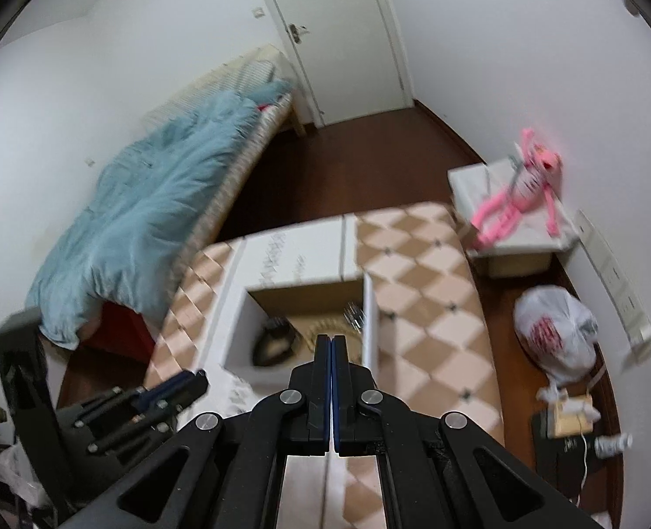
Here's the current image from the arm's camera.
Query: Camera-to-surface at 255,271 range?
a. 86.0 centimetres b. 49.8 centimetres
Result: b.
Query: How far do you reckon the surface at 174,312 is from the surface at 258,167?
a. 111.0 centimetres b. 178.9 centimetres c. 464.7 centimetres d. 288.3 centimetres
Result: b.
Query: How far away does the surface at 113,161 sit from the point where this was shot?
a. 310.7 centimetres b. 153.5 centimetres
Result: b.
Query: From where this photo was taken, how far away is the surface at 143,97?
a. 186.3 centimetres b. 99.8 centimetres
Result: a.
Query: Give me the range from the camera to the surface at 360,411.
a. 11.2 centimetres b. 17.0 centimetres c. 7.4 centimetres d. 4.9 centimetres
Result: c.
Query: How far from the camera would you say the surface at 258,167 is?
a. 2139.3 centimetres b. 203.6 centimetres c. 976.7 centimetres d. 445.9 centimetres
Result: b.
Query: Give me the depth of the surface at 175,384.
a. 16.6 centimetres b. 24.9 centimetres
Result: a.
